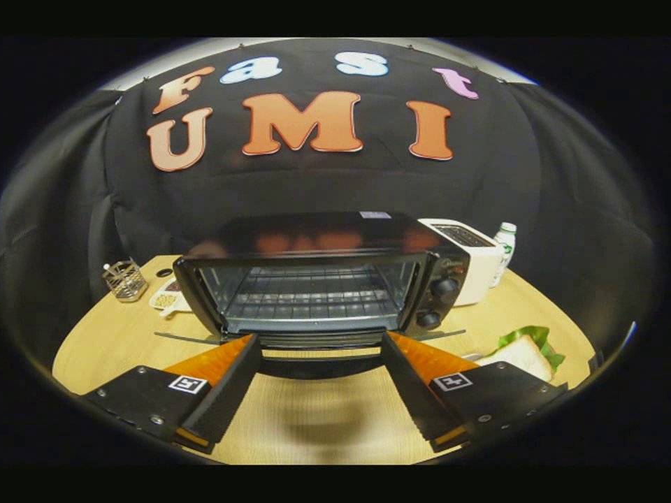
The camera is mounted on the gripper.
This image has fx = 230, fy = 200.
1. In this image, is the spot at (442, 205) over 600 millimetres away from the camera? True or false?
True
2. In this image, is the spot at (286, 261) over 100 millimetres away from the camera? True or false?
True
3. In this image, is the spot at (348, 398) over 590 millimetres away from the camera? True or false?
False
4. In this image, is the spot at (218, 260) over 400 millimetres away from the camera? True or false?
False
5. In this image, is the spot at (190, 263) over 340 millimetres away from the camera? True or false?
False
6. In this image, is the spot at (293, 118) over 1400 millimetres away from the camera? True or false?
False
